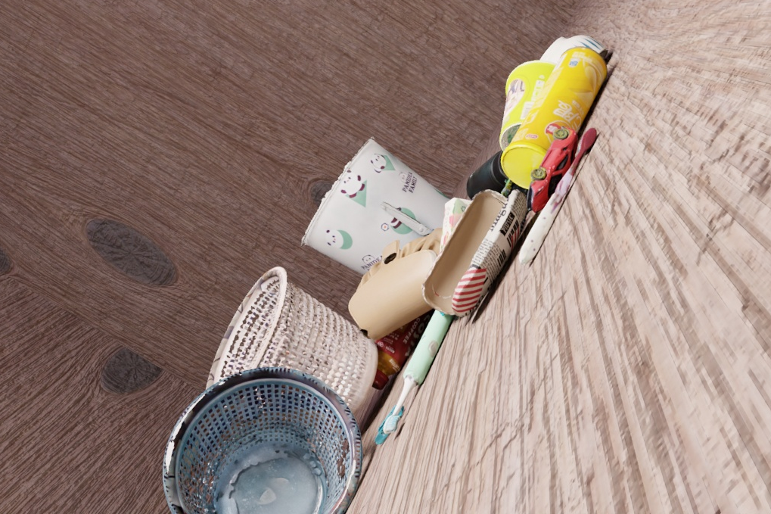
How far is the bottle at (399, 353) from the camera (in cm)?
112.2
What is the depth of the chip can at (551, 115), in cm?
88.5
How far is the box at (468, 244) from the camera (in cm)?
79.1
